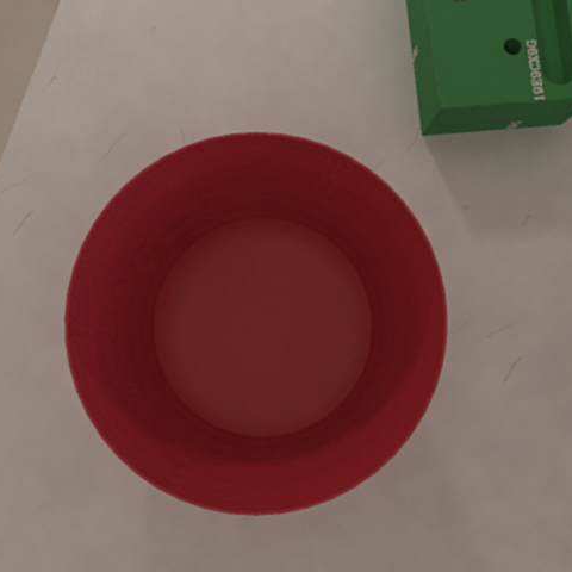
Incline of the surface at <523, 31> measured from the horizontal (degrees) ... 0 degrees
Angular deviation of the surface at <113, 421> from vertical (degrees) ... 4 degrees
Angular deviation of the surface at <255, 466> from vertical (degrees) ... 10 degrees
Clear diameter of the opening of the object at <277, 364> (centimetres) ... 18.5cm
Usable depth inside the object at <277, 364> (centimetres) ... 11.3cm
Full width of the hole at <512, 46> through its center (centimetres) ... 1.2cm
